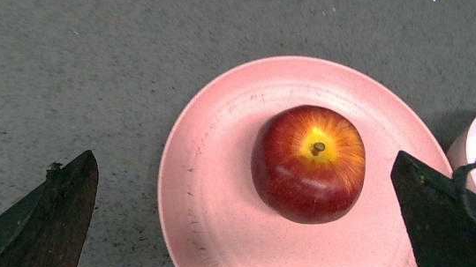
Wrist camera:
1. How far should I advance the hand so its fingertips are level with the apple seen at 309,151 in cm? Roughly is fine. Just the number.
10
2. If I wanted my jaws lined up with the apple seen at 309,151, how far would I slide sideways in cm? Roughly is fine.
right: 5
